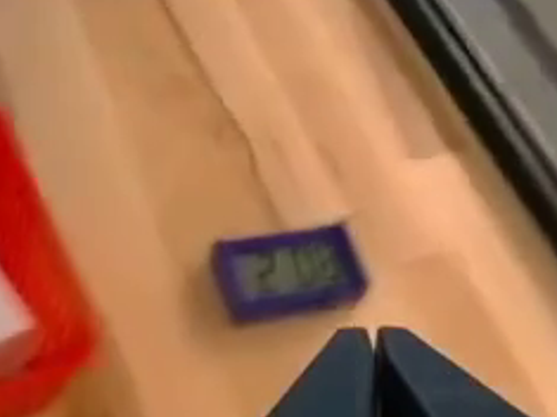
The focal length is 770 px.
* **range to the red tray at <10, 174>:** 0.29 metres
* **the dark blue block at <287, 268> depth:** 0.33 metres
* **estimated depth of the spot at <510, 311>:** 0.36 metres
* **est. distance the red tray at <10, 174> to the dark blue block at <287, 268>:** 0.12 metres
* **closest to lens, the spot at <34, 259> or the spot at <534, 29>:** The spot at <34, 259>
